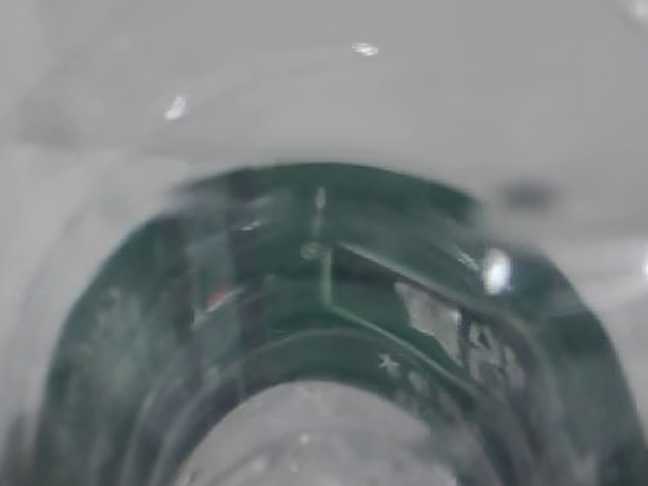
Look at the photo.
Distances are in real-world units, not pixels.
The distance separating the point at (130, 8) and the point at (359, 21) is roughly 4.0 inches.
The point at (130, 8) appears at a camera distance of 13.7 inches.
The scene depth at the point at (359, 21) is 13.8 inches.
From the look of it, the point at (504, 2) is 13.7 inches from the camera.
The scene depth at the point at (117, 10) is 13.7 inches.
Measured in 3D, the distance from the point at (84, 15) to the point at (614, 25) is 9.3 inches.
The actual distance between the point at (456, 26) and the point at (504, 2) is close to 0.9 inches.
